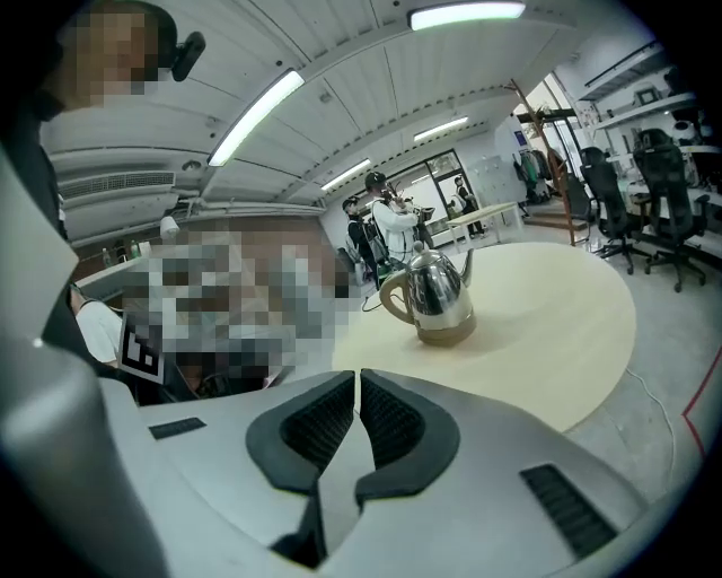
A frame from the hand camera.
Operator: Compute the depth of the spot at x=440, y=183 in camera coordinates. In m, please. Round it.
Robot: 4.23
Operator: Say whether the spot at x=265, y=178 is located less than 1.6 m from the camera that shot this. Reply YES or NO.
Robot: NO.
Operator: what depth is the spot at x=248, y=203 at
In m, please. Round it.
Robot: 2.44
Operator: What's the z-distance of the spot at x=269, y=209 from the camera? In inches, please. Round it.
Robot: 119
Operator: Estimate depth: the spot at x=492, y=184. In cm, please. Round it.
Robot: 341
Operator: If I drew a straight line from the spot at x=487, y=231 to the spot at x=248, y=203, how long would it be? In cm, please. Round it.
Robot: 544
